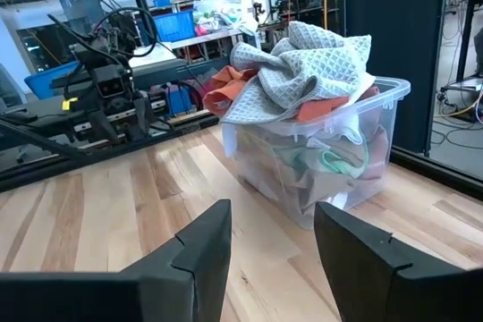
what's the forward distance to the grey waffle-weave towel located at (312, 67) from the fingertips along the approach axis
Use millimeters. Use a full sentence. -> The approach-axis offset between the TCP and the grey waffle-weave towel is 210 mm.
The grey waffle-weave towel — left of the gripper or not? -> No
Does the robot need to move its hand up or down, as its camera sees things, to point at the grey waffle-weave towel? Use a full sentence. -> To be aimed dead at the grey waffle-weave towel, I should move in my camera view up.
